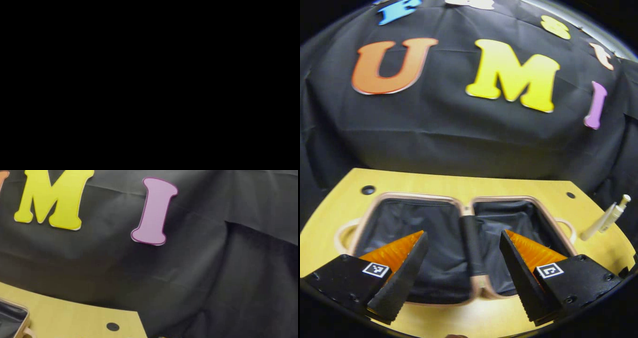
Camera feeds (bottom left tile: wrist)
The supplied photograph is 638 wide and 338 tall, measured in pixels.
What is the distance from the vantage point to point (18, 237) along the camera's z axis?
648 mm

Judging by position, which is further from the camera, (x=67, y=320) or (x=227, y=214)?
(x=227, y=214)

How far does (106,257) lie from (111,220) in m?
0.193

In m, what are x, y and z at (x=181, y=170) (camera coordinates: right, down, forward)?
(0.183, -0.482, 0.786)

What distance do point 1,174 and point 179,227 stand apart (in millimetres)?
989

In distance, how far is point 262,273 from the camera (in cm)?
74.6

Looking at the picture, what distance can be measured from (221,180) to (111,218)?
0.706m

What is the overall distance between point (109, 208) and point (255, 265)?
78.0cm

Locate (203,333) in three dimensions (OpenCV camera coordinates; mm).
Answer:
(365, 543, 947)

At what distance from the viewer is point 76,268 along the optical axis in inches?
29.64

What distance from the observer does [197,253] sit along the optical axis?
93.2 cm

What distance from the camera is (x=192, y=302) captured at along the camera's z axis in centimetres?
98.7

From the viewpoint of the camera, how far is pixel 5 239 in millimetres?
634

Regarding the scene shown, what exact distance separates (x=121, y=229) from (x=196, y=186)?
0.469 meters

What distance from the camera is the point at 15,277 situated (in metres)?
0.669

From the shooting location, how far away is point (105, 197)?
0.723 metres

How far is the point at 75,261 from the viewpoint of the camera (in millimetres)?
742

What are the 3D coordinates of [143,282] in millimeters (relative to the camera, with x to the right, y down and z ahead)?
(-24, 159, 869)

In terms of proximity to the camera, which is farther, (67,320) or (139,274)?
(139,274)

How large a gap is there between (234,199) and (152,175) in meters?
0.515
